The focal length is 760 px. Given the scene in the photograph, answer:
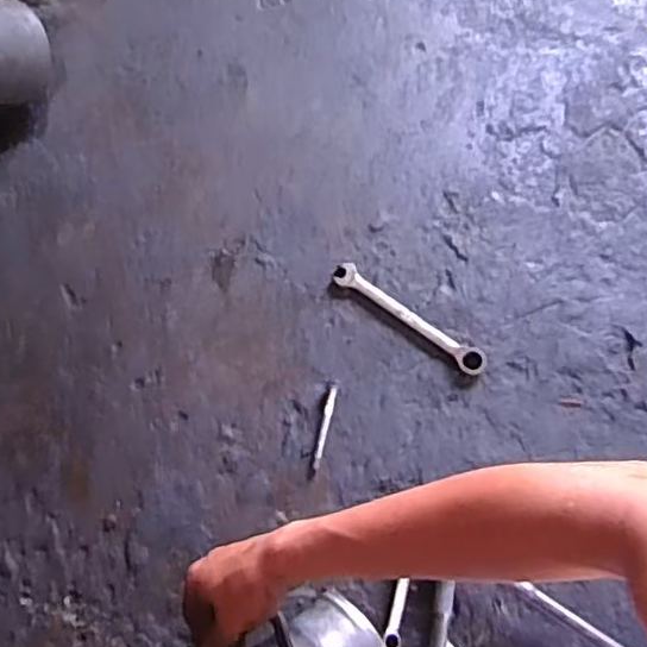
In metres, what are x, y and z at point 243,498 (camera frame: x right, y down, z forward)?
(-0.075, 0.164, 0.696)

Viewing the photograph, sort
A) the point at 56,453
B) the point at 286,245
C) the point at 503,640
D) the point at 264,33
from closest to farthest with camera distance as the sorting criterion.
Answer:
the point at 503,640, the point at 56,453, the point at 286,245, the point at 264,33

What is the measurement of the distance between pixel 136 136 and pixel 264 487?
0.40 meters

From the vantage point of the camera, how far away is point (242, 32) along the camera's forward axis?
874 mm

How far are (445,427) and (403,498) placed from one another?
244mm

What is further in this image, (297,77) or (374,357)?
(297,77)

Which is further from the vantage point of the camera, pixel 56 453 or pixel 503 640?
pixel 56 453

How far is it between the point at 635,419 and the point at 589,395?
1.88 inches

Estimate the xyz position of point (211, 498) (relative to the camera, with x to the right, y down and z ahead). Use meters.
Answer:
(-0.105, 0.164, 0.696)

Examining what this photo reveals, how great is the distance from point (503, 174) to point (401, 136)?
11.5 centimetres

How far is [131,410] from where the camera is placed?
0.73 m

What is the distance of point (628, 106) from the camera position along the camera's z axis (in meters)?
0.84

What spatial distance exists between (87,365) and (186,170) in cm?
23.0

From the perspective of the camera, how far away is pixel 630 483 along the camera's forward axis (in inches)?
16.03

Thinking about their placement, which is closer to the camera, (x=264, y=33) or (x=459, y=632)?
(x=459, y=632)

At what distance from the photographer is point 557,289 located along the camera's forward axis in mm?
768

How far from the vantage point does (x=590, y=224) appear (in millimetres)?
795

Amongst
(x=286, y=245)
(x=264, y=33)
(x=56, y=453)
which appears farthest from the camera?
(x=264, y=33)

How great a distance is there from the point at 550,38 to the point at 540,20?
0.03 metres

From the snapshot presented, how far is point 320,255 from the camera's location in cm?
78.2

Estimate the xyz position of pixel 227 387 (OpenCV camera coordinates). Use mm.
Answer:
(-93, 63, 736)

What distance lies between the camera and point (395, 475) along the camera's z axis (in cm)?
69.9

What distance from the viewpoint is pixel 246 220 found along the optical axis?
79.5cm
